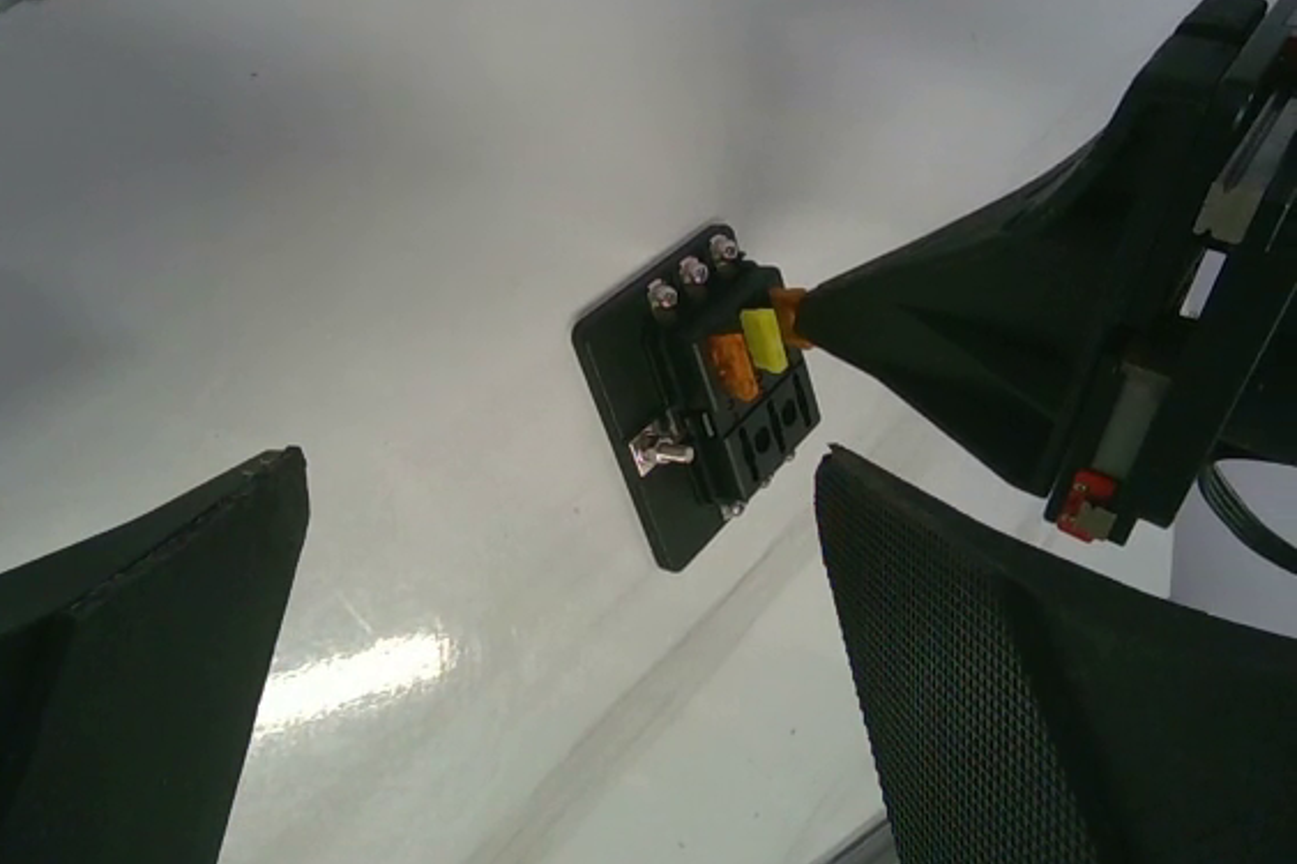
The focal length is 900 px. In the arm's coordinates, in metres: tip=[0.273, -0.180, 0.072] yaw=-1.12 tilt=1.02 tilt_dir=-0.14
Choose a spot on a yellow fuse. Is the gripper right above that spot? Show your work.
Yellow fuse: pixel (761, 326)
Where the gripper would land: (328, 414)
Gap right in the image ≈ 0.121 m
Gap up in the image ≈ 0.016 m
Image right, in the arm's axes = (cos(yaw), sin(yaw)) = (cos(-1.12), sin(-1.12)) = (0.436, -0.900)
Image up, in the arm's axes = (-sin(yaw), cos(yaw)) = (0.900, 0.436)
Move = gap right * image right + gap up * image up = 0.121 * (0.436, -0.900) + 0.016 * (0.900, 0.436) = (0.067, -0.102) m
New position = tip + move = (0.273, -0.180) + (0.067, -0.102) = (0.340, -0.282) m
Distance to move = sqrt(0.067^2 + (-0.102)^2) = 0.122 m
Lined up (within 0.02 m)? 0.122 >= 0.02, so no
